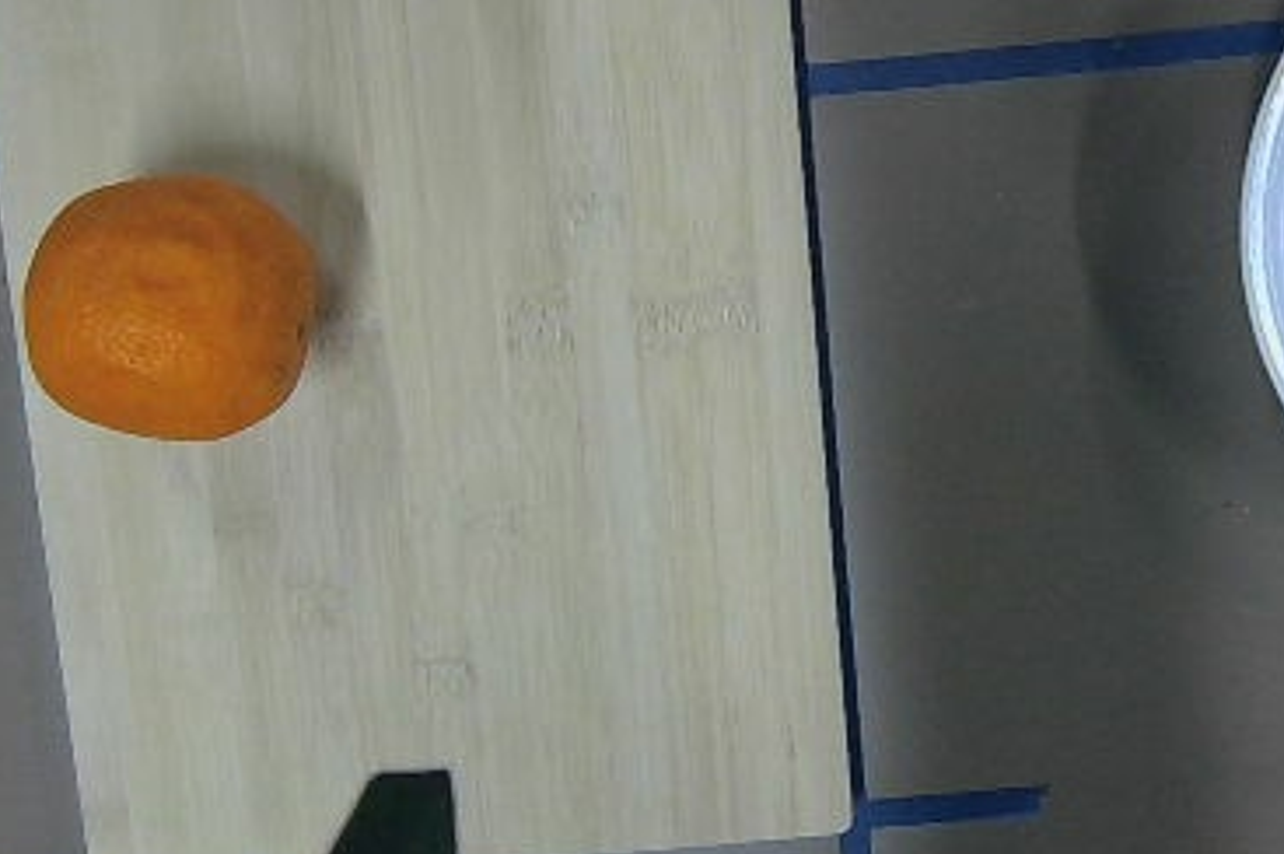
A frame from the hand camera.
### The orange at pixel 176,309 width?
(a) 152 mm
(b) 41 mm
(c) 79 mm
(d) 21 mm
c

